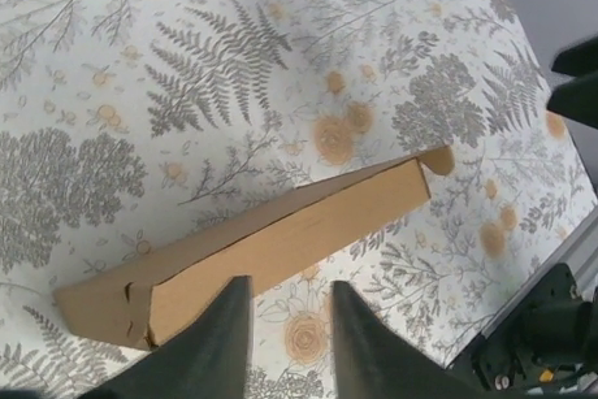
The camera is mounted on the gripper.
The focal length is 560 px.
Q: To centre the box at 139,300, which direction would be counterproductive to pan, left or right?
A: Right.
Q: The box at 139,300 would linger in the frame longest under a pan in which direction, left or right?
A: Left.
